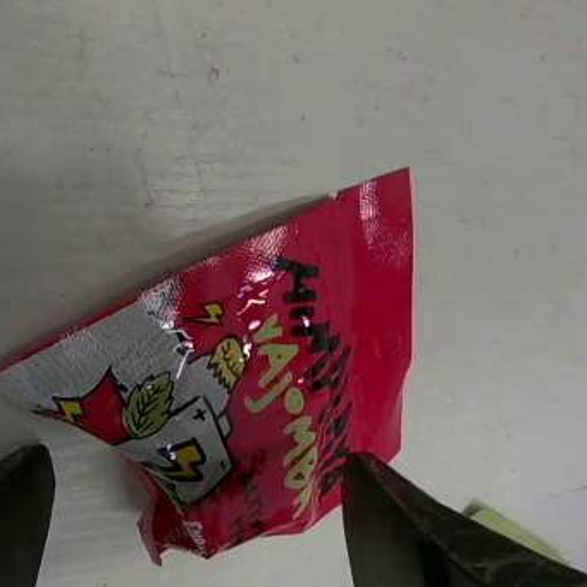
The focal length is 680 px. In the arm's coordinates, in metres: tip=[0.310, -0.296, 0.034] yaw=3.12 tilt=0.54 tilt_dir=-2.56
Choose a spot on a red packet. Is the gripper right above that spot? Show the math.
Red packet: at (236, 377)
Going straight down, the gripper lands at: (193, 464)
Offset right in the image ≈ 0.011 m
Offset up in the image ≈ 0.021 m
Image right, in the arm's axes = (cos(yaw), sin(yaw)) = (cos(3.12), sin(3.12)) = (-1.000, 0.022)
Image up, in the arm's axes = (-sin(yaw), cos(yaw)) = (-0.022, -1.000)
Move = offset right · image right + offset up · image up = 0.011 · (-1.000, 0.022) + 0.021 · (-0.022, -1.000) = (-0.011, -0.021) m
New position = tip + move = (0.310, -0.296) + (-0.011, -0.021) = (0.299, -0.317) m
Distance to move = √((-0.011)² + (-0.021)²) = 0.024 m
Lined up (within 0.02 m)? 0.024 ≥ 0.02, so no
